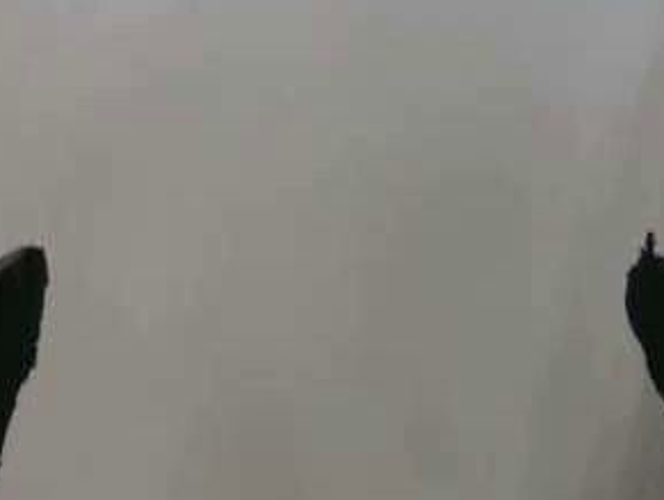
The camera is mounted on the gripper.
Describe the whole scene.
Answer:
A plain, greyish surface fills nearly the whole view, with soft, faint shading and no distinct objects on it. Two dark shapes, likely the gripper's fingers, poke in from the left and right edges.
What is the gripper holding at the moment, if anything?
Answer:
Nothing
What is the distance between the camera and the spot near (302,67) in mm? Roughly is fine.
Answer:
439mm, roughly.
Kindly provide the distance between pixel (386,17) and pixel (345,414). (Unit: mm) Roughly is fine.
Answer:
About 194mm, straight-line.
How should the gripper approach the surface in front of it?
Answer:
Move in slowly and stop at light contact so the fingers don't scrape or press hard against it.
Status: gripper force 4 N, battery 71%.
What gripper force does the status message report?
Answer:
4 N
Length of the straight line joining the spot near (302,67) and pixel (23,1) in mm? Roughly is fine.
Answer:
roughly 167mm
